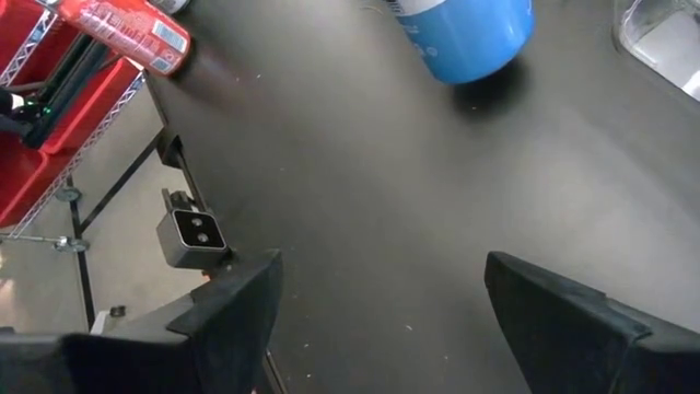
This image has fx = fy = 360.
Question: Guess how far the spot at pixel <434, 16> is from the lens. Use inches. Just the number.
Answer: 7

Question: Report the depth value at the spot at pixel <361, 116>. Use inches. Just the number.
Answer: 11

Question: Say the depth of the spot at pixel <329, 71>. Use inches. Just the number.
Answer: 12

